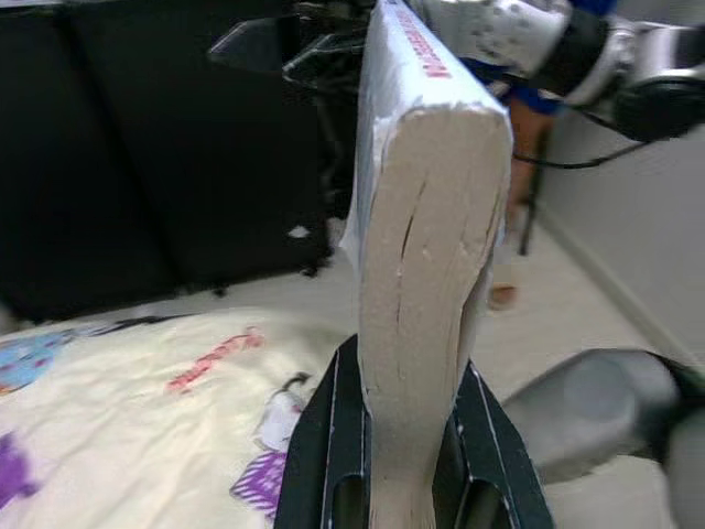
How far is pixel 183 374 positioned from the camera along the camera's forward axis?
0.59 meters

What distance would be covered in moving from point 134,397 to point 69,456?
8.8 centimetres

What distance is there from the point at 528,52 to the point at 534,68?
0.043ft

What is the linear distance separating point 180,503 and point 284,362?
21.1 cm

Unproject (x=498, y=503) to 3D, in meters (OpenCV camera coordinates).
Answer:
(0.020, 0.034, 0.064)

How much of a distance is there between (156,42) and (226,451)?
0.77 meters

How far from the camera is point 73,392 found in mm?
583

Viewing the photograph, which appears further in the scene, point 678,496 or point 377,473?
point 678,496

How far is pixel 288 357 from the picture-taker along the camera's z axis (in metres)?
0.62

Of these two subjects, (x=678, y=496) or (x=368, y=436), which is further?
(x=678, y=496)

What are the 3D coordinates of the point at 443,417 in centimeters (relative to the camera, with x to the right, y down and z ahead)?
(1.4, 2.5, 7.2)

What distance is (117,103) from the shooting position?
90.1cm

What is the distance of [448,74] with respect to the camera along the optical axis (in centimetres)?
6.7

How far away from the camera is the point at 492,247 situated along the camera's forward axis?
61 millimetres

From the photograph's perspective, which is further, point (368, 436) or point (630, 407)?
point (630, 407)

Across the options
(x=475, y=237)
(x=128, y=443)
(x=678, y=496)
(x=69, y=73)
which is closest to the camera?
(x=475, y=237)

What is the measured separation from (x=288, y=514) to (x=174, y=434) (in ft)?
1.69

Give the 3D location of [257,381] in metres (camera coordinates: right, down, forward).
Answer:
(-0.127, 0.152, 0.579)

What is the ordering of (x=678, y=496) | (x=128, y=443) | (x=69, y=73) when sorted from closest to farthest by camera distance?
(x=678, y=496) < (x=128, y=443) < (x=69, y=73)

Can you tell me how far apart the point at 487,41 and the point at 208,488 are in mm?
479

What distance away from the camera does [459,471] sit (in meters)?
0.07

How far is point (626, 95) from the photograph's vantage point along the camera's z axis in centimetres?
28.8

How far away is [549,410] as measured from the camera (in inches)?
14.89
